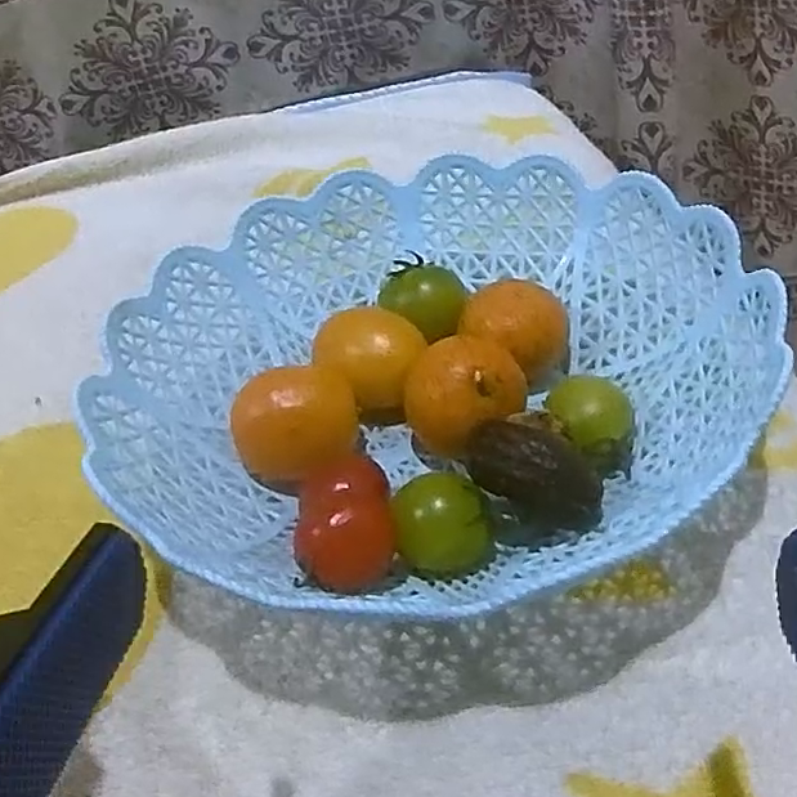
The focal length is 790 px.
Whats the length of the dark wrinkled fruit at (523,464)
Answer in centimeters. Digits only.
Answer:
4.1
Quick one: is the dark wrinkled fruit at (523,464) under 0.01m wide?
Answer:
no
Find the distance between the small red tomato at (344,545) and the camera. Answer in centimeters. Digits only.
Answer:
19.4
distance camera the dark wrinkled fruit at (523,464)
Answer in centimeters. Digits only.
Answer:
20.8
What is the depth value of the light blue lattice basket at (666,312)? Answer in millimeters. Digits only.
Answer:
271
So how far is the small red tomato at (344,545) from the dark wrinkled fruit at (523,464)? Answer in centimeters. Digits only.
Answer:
5.2
